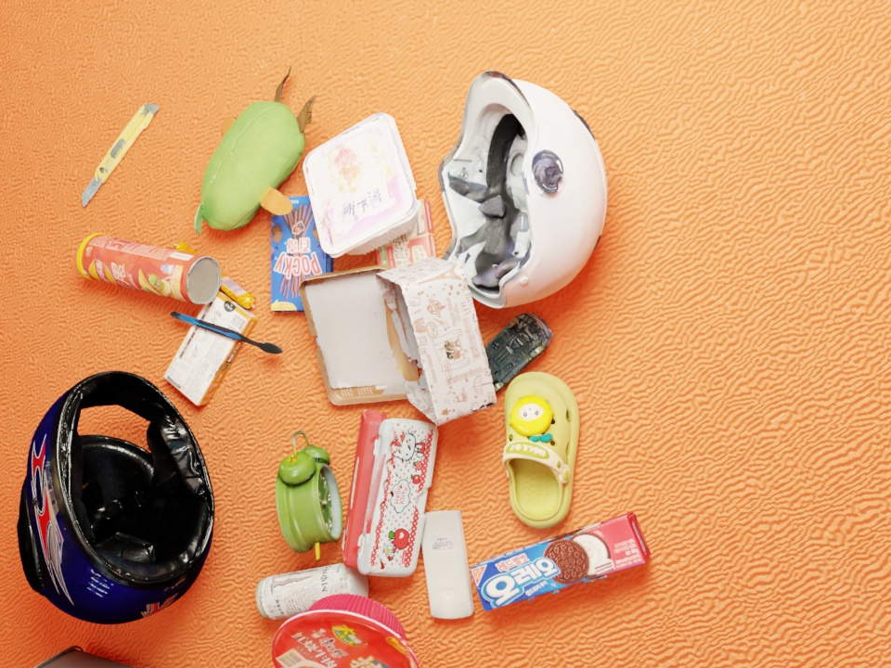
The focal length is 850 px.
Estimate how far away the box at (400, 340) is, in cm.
104.9
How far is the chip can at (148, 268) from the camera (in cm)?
121.0
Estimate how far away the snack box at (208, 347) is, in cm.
121.3
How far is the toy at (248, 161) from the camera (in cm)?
114.6
